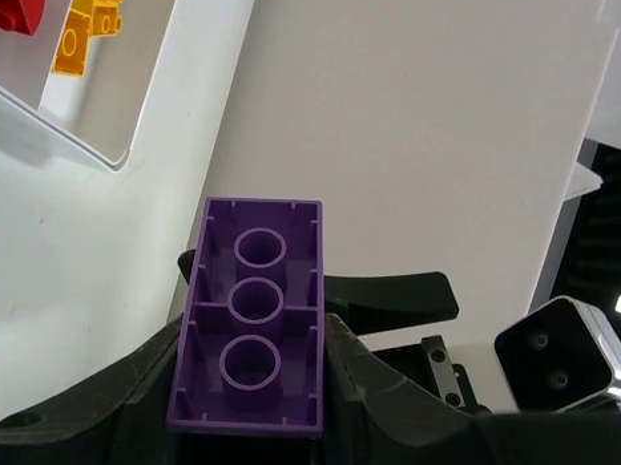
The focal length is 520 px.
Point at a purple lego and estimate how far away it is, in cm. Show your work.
Location: (251, 326)
Edges: (185, 315), (322, 320)
Apparent size = √((322 - 185)² + (320 - 315)²) = 137 px
Real size ≈ 3.2 cm
Depth = focal length · real size / apparent size = 520 · 3.2 / 137 = 12.1 cm
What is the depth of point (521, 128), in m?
0.796
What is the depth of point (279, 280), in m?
0.133
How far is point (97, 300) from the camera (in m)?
0.481
